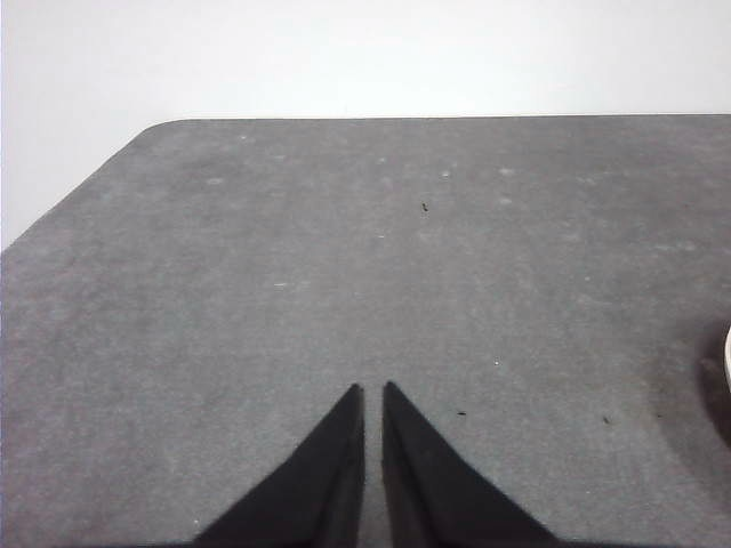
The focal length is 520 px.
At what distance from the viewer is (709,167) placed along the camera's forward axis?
54.7cm

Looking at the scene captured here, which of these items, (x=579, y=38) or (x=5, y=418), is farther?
(x=579, y=38)

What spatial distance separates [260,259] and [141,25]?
0.425 metres

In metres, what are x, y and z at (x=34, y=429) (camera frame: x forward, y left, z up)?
(0.263, 0.171, -0.078)

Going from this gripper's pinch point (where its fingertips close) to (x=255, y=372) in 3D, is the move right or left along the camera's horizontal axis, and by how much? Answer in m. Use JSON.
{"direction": "left", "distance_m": 0.069}

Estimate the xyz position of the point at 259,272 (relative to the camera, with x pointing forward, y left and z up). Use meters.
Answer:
(0.383, 0.084, 0.002)

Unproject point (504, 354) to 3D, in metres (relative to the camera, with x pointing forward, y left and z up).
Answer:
(0.308, -0.077, -0.047)

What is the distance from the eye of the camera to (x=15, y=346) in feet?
1.037

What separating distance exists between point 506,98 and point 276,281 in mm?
468

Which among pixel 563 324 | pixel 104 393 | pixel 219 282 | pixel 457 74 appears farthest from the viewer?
pixel 457 74

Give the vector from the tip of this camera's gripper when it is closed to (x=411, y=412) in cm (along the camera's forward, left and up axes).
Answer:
(-1.7, -0.7, 0.1)

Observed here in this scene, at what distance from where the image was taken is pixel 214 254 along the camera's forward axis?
0.405 metres

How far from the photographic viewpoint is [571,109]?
0.701m

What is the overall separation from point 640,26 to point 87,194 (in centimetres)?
66.4

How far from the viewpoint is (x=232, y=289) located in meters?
0.364

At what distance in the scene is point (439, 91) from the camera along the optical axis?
0.685 metres

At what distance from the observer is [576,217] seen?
0.455 meters

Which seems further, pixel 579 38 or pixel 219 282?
pixel 579 38

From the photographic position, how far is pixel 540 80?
680mm

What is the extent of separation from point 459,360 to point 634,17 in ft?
1.862

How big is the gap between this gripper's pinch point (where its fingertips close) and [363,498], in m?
0.128

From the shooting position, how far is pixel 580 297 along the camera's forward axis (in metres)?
0.355

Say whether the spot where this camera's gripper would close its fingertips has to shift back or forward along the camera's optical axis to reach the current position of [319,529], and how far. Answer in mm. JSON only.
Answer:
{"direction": "back", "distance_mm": 51}

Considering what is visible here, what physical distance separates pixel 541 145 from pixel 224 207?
1.208ft

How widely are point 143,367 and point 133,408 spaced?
31mm

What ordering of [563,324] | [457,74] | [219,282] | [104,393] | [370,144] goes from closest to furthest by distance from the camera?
[104,393] < [563,324] < [219,282] < [370,144] < [457,74]

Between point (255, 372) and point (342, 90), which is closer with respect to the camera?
point (255, 372)
